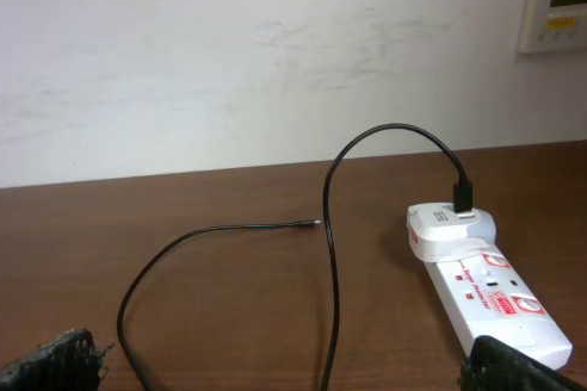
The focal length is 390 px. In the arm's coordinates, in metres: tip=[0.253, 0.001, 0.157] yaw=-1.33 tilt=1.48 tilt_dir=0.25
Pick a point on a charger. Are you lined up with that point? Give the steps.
Charger: pixel (333, 271)
Where the gripper would land if lowered vertically: below the picture
Gap right in the picture: about 0.030 m
Gap up in the picture: about 0.239 m
Picture right, in the arm's axes = (cos(yaw), sin(yaw)) = (cos(-1.33), sin(-1.33)) = (0.238, -0.971)
Picture up, in the arm's axes = (-sin(yaw), cos(yaw)) = (0.971, 0.238)
Move = gap right * picture right + gap up * picture up = 0.030 * (0.238, -0.971) + 0.239 * (0.971, 0.238) = (0.239, 0.028) m
Goal = tip + move = (0.253, 0.001) + (0.239, 0.028) = (0.492, 0.029) m
Length of the move = sqrt(0.239^2 + 0.028^2) = 0.241 m
Lined up (within 0.02 m)? 0.241 >= 0.02, so no
